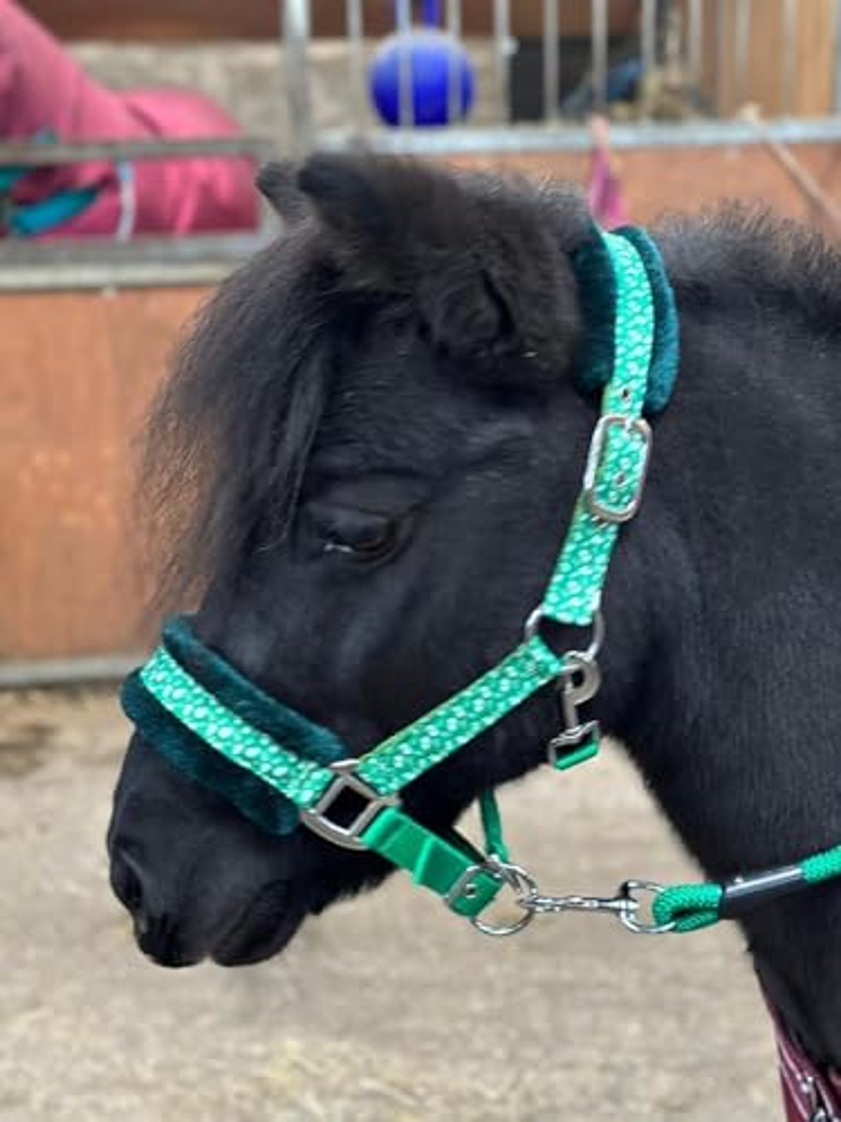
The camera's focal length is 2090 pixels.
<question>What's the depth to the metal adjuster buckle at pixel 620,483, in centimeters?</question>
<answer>It's about 109.7 cm away.</answer>
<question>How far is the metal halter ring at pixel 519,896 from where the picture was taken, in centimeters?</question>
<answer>Maybe 122.3 cm.</answer>
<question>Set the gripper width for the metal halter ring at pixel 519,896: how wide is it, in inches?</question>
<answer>1.6 in wide.</answer>
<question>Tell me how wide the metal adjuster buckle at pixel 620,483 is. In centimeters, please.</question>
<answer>3.1 cm wide.</answer>
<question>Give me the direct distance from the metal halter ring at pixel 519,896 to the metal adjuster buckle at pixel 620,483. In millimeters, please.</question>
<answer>Roughly 272 mm in a straight line.</answer>
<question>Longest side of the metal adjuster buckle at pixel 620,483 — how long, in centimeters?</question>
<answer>close to 5.6 cm</answer>
